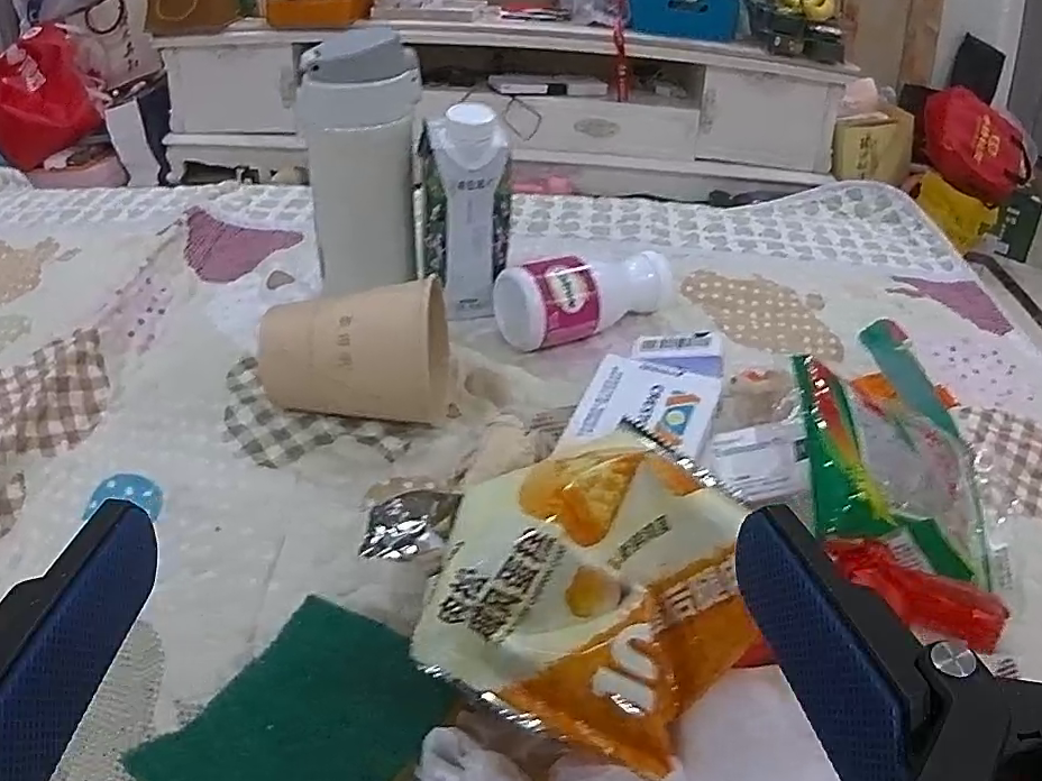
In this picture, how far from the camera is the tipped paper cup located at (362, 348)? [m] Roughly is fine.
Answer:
The camera is 0.32 metres from the tipped paper cup located at (362, 348).
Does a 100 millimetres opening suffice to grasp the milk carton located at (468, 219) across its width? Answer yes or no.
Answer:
yes
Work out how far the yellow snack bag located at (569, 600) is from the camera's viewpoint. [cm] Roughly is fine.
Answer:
The yellow snack bag located at (569, 600) sits about 18 centimetres away.
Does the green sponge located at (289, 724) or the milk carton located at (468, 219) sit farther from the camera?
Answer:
My answer is the milk carton.
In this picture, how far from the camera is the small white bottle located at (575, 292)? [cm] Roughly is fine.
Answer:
About 39 centimetres from the camera.
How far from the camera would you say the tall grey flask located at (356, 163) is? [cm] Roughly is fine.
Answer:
Its depth is about 39 centimetres.
